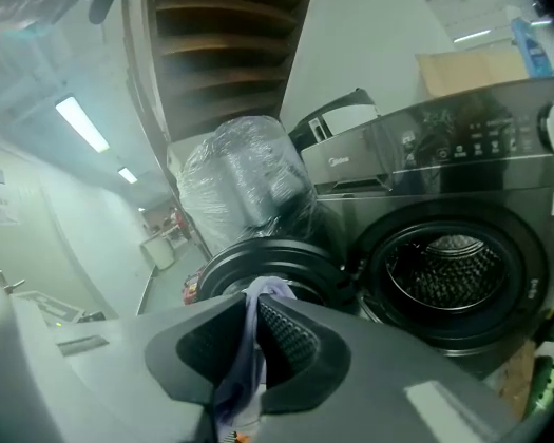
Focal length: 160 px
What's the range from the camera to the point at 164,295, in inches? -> It's 66.0in away.
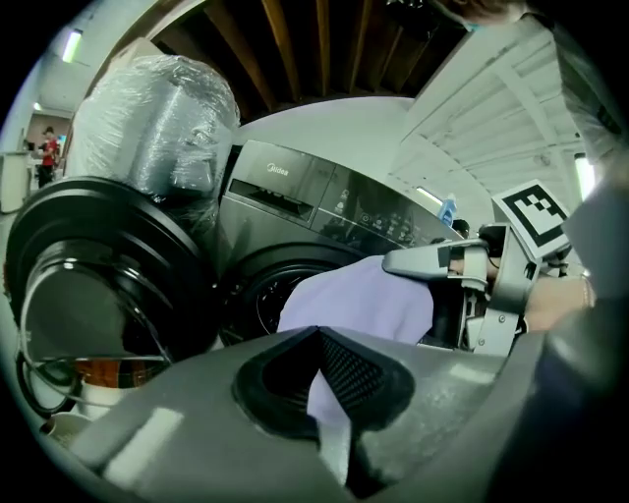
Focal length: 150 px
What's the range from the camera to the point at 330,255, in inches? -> It's 11.3in away.
